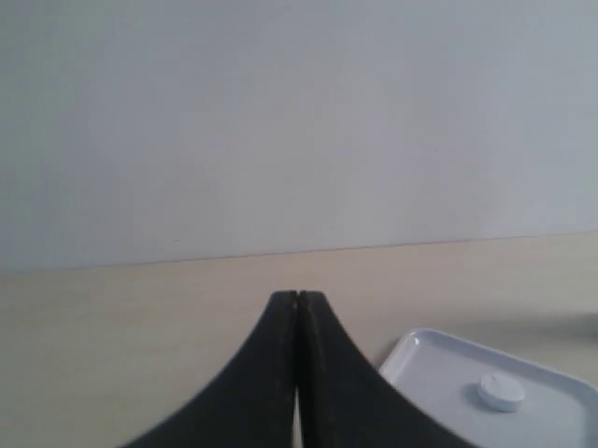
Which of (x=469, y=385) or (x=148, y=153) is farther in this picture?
(x=148, y=153)

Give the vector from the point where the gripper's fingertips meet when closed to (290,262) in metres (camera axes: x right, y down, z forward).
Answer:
(-0.013, 0.060, 0.589)

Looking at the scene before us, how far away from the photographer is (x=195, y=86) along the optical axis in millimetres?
617

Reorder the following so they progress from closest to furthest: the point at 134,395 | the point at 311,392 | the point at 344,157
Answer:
1. the point at 311,392
2. the point at 134,395
3. the point at 344,157

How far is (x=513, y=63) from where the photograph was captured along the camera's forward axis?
69.0 centimetres

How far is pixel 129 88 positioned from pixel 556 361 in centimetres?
59.8

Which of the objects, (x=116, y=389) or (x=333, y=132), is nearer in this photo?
(x=116, y=389)

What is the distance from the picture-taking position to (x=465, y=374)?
470 millimetres

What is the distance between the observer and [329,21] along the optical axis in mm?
616

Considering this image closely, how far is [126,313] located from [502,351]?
0.44m

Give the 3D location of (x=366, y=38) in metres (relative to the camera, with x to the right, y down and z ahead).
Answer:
(0.095, -0.226, 0.635)

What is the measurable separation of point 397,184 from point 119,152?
417mm

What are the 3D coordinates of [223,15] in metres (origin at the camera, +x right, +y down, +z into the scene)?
(-0.094, -0.240, 0.590)

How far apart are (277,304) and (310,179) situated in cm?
59.7

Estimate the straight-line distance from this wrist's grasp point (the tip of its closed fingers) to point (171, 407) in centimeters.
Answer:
36.3

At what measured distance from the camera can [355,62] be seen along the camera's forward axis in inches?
25.38

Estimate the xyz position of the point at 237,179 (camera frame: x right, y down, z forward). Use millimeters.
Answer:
(-88, -35, 678)

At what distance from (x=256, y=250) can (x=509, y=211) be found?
436 millimetres

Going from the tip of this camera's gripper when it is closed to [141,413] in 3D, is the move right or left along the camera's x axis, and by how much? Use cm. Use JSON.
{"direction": "left", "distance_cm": 14.2}

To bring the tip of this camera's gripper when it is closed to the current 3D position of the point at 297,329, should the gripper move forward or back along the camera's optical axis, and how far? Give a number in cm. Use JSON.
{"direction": "back", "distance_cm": 2.3}

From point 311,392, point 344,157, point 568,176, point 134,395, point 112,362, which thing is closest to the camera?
point 311,392

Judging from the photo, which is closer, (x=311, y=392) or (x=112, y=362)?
(x=311, y=392)

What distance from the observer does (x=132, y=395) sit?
440 mm

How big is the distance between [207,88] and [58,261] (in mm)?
334

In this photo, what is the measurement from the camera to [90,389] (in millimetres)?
446

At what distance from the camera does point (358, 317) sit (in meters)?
0.57

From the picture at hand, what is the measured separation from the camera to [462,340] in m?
0.51
